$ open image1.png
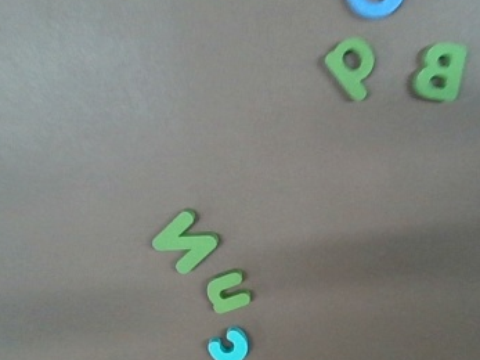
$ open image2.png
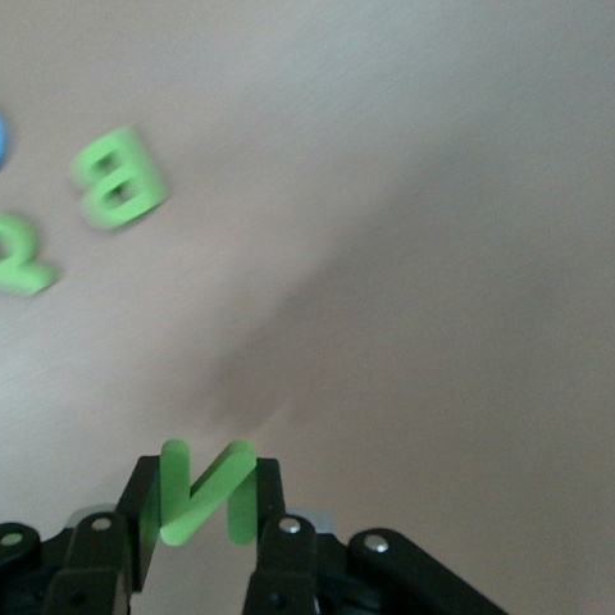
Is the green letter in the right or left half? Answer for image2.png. left
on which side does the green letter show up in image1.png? right
